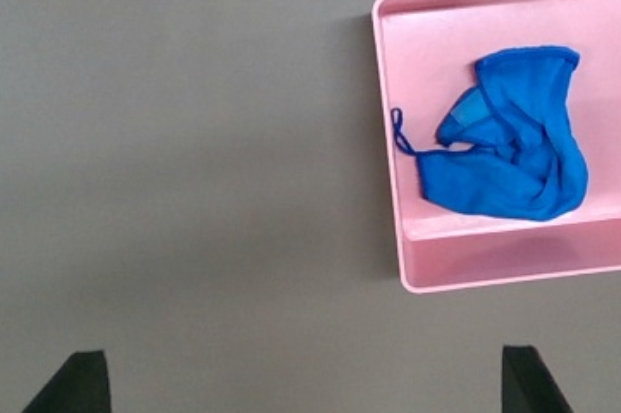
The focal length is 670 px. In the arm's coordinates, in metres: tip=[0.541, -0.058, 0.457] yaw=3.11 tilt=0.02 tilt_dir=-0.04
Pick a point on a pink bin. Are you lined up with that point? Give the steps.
Pink bin: at (577, 265)
Where the gripper would land: (345, 124)
Error right in the picture ≈ 0.195 m
Error up in the picture ≈ -0.110 m
Picture right, in the arm's axes = (cos(yaw), sin(yaw)) = (cos(3.11), sin(3.11)) = (-1.000, 0.032)
Picture up, in the arm's axes = (-sin(yaw), cos(yaw)) = (-0.032, -1.000)
Move = error right × picture right + error up × picture up = 0.195 × (-1.000, 0.032) + (-0.110) × (-0.032, -1.000) = (-0.191, 0.116) m
New position = tip + move = (0.541, -0.058) + (-0.191, 0.116) = (0.350, 0.058) m
Distance to move = √((-0.191)² + 0.116²) = 0.223 m
Lined up (within 0.02 m)? 0.223 ≥ 0.02, so no
